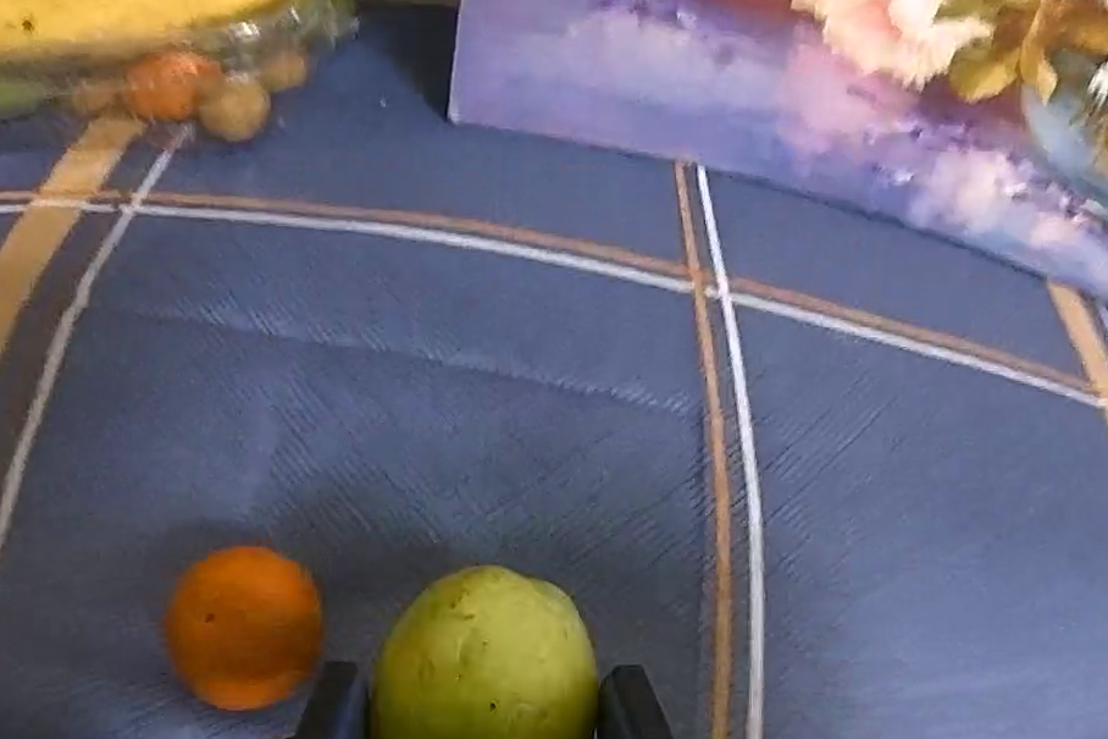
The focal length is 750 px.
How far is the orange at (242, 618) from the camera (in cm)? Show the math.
Real span ≈ 3.5 cm
Opposite edges: (230, 547), (259, 709)
Apparent span = √((259 - 230)² + (709 - 547)²) = 165 px
Depth = focal length × real span / apparent span = 750 × 3.5 / 165 = 15.9 cm
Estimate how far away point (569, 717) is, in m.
0.108
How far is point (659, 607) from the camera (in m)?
0.180
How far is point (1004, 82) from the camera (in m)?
0.208
